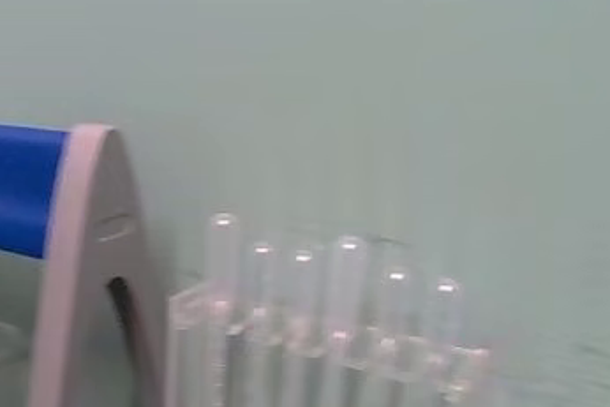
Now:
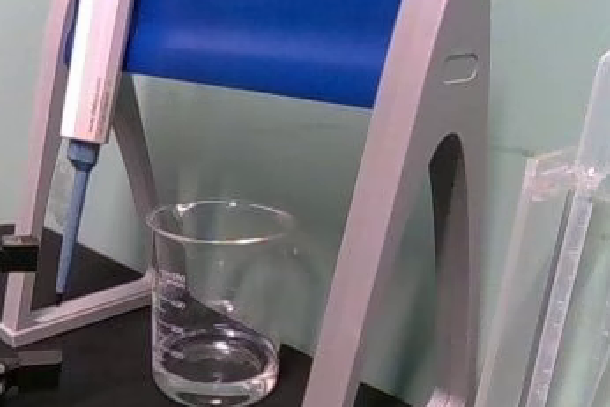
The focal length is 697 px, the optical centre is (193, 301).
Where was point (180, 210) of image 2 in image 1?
out of view
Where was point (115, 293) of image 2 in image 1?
out of view
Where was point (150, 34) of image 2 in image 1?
out of view
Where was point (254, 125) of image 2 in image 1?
out of view
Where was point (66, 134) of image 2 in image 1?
out of view
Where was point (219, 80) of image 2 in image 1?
out of view
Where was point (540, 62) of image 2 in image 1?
[194, 205]
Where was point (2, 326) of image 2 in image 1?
out of view
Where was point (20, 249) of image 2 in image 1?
out of view
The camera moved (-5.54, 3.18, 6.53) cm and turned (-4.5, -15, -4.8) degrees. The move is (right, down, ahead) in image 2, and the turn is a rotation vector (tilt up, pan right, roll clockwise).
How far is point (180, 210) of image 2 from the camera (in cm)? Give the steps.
Same point in image 1: out of view, so can't triangulate
Depth by eye: about 47.5 cm
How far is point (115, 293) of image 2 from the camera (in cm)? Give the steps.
Same point in image 1: out of view, so can't triangulate
Depth by eye: about 58.9 cm
